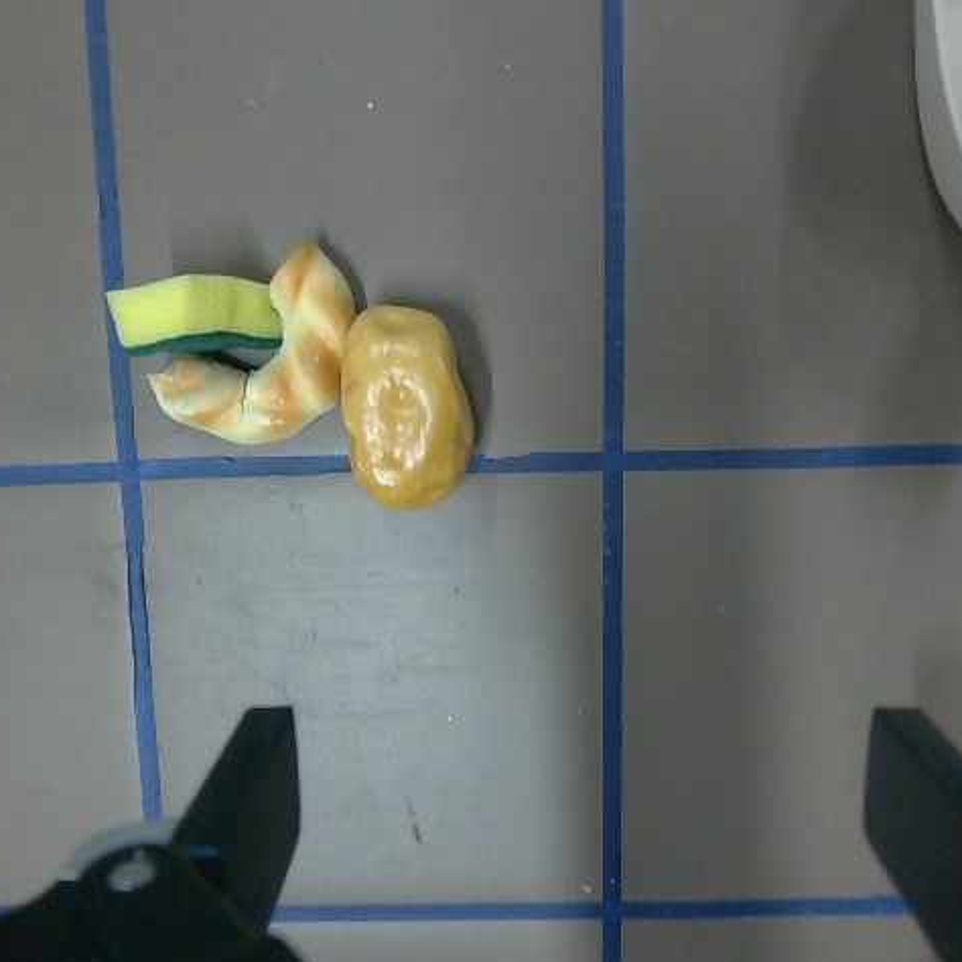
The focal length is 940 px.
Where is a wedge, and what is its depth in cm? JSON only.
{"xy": [191, 315], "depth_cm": 40.1}
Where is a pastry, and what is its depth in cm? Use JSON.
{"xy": [311, 354], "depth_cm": 42.8}
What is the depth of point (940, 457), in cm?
45.8
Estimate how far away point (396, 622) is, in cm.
46.7
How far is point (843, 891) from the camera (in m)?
0.477
